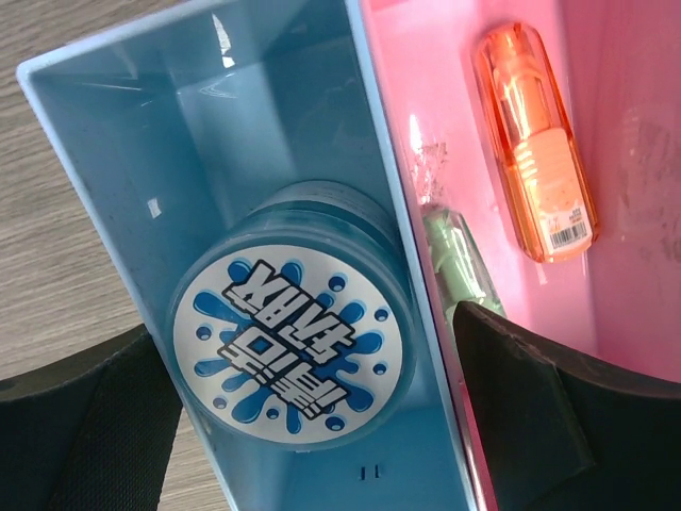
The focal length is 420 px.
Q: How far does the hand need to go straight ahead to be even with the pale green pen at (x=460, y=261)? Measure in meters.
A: around 0.014 m
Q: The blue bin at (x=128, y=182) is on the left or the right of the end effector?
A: left
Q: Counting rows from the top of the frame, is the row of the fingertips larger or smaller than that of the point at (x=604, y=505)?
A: smaller
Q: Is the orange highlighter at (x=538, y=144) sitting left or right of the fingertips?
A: right
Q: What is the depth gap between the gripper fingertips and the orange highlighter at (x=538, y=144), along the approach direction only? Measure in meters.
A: around 0.040 m
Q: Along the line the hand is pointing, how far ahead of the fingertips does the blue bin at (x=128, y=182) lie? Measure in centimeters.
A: around 0.7 cm
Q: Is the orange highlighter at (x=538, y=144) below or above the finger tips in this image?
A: above
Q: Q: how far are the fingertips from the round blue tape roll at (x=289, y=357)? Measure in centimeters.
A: around 5.0 cm
